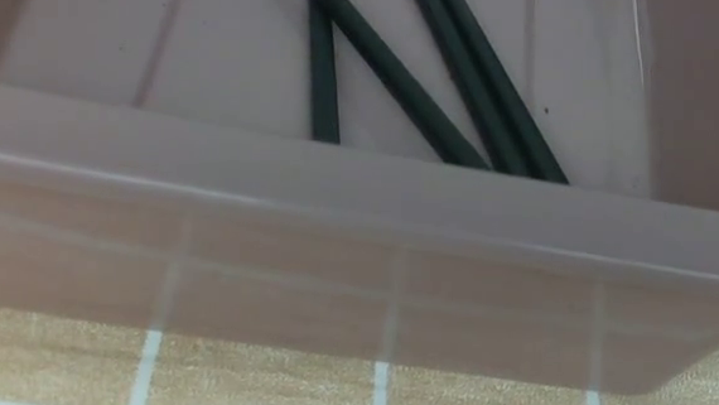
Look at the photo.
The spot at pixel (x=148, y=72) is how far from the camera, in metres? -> around 0.295 m
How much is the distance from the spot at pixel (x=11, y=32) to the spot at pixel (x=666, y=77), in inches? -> around 6.8 in
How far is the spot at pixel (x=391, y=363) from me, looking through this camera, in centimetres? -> around 24.9 cm
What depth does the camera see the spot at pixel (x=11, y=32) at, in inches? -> around 11.6 in
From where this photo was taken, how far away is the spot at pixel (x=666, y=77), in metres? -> around 0.310 m
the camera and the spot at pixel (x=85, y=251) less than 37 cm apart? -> yes
